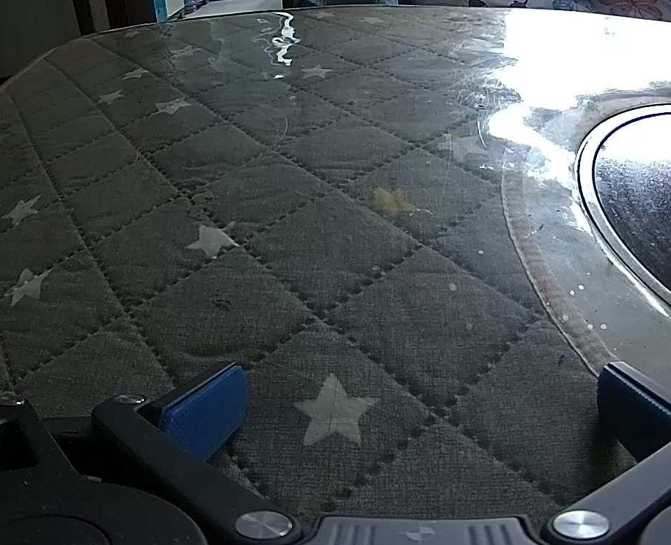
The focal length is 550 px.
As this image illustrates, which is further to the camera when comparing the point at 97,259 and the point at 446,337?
the point at 97,259

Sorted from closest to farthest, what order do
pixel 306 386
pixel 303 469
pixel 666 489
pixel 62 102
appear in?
pixel 666 489 → pixel 303 469 → pixel 306 386 → pixel 62 102

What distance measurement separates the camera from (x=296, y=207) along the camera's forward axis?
241 mm

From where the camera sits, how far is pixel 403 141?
281mm

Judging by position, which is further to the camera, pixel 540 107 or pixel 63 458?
pixel 540 107

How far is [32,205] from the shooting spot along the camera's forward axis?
266mm

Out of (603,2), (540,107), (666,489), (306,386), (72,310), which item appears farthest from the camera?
(603,2)

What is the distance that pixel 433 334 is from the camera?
0.180 metres

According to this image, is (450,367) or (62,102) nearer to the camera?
(450,367)

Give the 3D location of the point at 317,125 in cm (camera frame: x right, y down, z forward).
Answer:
(-1.2, -8.3, 30.3)

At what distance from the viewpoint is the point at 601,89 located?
0.331 m

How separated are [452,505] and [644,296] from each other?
0.116 m

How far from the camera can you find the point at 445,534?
0.061 m

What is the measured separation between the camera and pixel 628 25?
1.515ft

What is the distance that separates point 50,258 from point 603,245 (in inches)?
9.68

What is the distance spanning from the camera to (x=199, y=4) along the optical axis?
3356 millimetres

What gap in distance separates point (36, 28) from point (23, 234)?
240.5cm

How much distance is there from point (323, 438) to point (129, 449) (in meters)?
0.076

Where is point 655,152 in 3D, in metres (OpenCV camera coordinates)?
(0.181, -0.068, 0.267)

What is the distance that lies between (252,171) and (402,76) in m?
0.147

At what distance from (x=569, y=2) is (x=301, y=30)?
4.632 ft

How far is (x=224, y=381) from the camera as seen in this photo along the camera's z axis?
5.56 inches

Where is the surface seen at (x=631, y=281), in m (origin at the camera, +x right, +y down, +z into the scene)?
(0.117, 0.005, 0.194)
